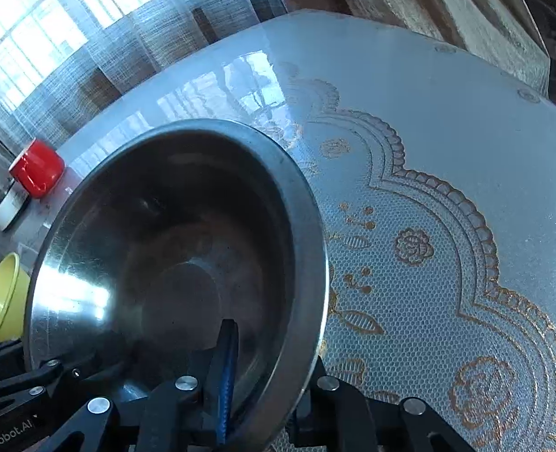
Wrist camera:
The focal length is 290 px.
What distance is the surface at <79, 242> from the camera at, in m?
around 0.143 m
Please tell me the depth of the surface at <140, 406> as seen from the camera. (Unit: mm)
around 63 mm
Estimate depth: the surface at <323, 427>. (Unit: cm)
around 6.1 cm
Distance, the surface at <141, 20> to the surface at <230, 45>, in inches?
around 14.8 in
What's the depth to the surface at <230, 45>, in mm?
around 460 mm
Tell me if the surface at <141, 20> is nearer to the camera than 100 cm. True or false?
true
